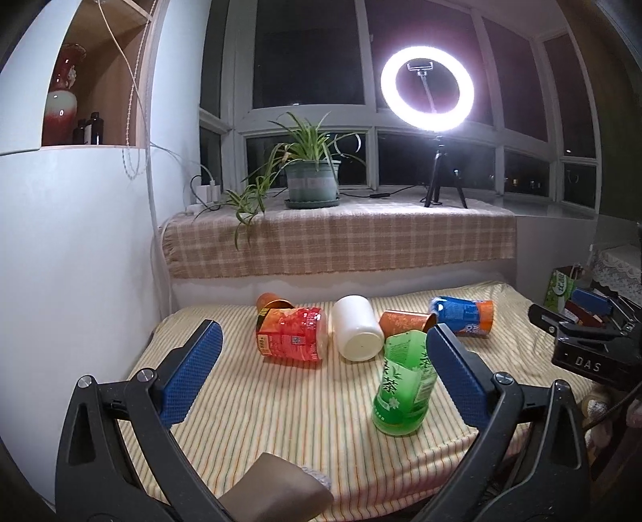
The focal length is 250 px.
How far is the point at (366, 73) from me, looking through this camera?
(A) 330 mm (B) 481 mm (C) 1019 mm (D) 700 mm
(C)
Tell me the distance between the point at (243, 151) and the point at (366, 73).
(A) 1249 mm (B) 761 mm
(B)
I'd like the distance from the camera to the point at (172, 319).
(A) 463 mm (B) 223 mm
(A)
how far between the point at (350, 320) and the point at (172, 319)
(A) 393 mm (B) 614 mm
(A)
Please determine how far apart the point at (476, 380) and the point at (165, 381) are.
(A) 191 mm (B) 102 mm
(B)
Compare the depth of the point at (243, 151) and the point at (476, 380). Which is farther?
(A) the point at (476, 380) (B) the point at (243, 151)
(B)
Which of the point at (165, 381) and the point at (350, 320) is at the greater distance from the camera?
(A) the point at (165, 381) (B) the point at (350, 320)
(B)
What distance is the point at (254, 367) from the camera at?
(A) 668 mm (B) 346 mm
(B)
